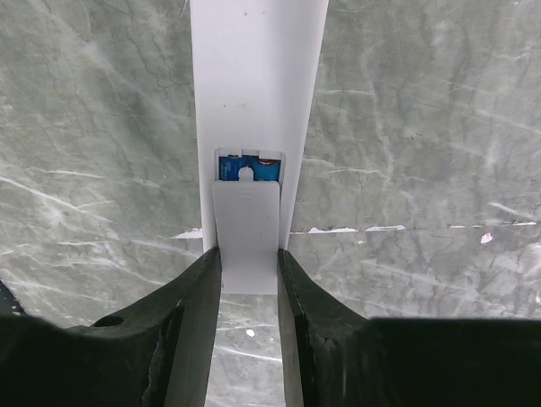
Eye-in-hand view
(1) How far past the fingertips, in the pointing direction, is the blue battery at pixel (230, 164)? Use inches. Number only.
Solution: 0.4
